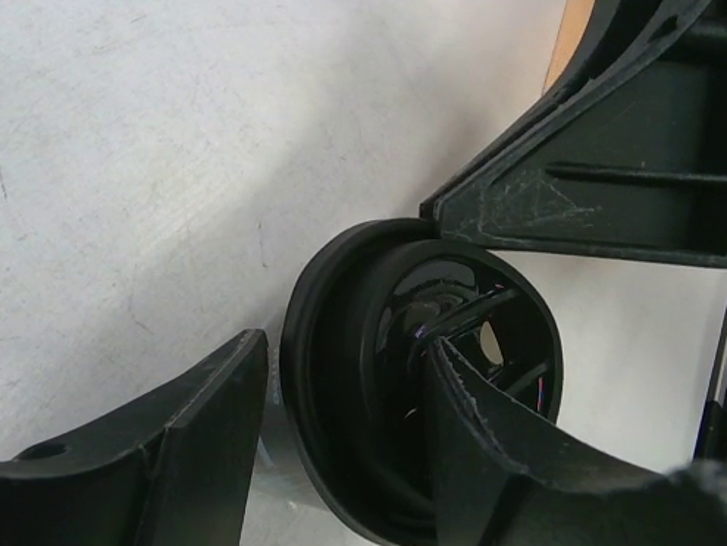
The camera sees point <497, 56> at a depth of 37.8 centimetres.
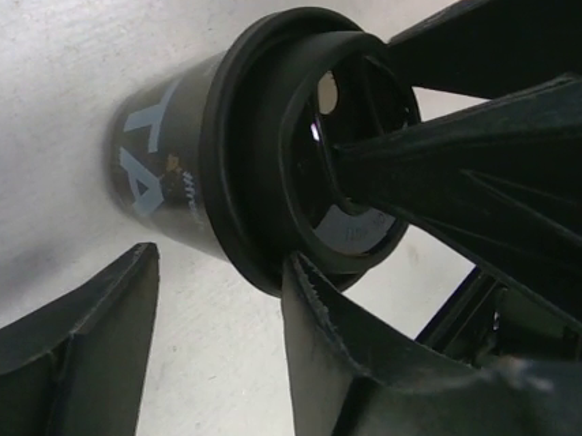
The camera sees point <195, 11> at a depth of 23.8 centimetres.
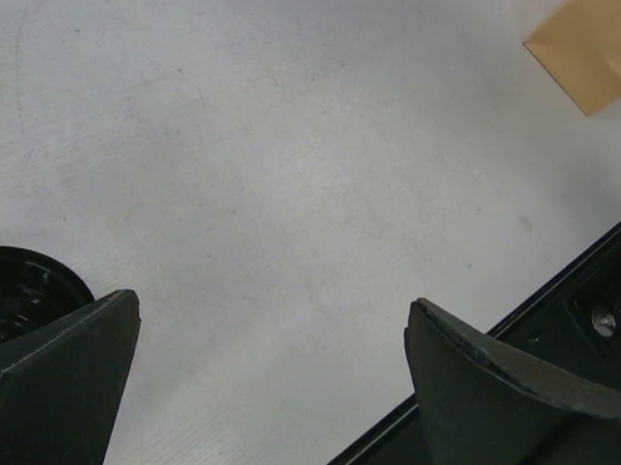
The camera sees point <265, 125> at a depth of 40.6 centimetres.
